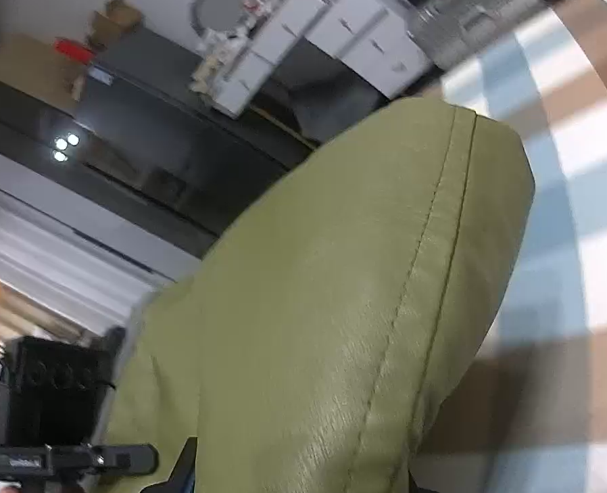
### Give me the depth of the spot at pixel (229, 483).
8.0 cm.

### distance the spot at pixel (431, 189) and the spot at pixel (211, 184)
245.9 cm.

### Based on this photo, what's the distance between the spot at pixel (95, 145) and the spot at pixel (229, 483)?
275.2 cm.

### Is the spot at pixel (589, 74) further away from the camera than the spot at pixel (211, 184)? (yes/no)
No.

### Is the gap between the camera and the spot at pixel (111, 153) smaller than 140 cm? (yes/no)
No.

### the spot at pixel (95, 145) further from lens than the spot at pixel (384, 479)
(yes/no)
Yes.

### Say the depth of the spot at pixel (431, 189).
9.8 cm.

